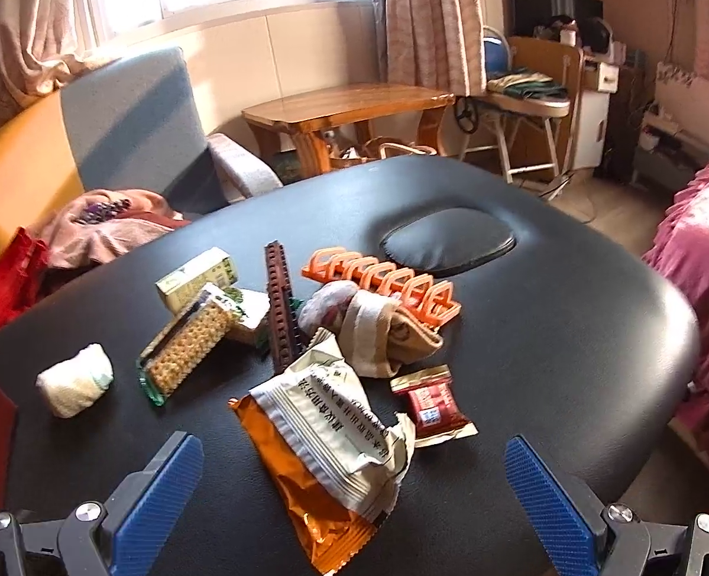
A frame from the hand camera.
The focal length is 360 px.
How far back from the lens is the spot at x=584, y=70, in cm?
Around 129.9 cm.
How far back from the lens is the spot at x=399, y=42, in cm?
Around 122.1 cm.
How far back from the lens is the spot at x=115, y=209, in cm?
Around 66.3 cm.
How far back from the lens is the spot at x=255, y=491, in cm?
Around 19.3 cm.
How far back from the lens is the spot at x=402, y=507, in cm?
Around 17.7 cm.
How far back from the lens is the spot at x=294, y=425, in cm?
Around 16.7 cm.
